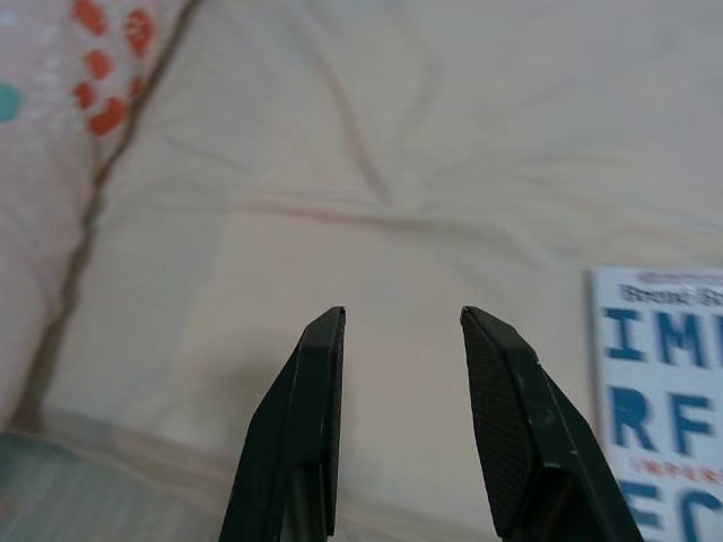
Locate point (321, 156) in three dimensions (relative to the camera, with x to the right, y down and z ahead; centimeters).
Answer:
(-3.9, -10.4, 43.1)

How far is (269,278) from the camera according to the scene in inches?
14.91

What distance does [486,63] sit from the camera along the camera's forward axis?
1.574 ft

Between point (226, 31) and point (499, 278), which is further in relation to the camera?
point (226, 31)

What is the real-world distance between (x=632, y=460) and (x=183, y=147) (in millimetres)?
448

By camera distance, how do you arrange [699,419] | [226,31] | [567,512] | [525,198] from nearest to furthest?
[567,512], [699,419], [525,198], [226,31]

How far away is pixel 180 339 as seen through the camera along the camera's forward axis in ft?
1.171

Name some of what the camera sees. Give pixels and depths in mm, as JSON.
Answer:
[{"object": "book", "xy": [662, 394], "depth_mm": 312}]

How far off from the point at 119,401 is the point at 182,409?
4.9 cm

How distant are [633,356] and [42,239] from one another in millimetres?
432

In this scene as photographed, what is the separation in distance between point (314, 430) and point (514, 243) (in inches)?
13.46

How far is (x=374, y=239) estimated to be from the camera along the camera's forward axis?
392mm

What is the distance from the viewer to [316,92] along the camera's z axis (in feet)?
1.536

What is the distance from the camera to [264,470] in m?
0.067

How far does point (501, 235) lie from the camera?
387 millimetres

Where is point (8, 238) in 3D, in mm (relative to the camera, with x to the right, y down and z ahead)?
(-236, -19, 303)

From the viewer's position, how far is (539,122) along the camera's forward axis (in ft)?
1.450

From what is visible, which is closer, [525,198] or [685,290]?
[685,290]
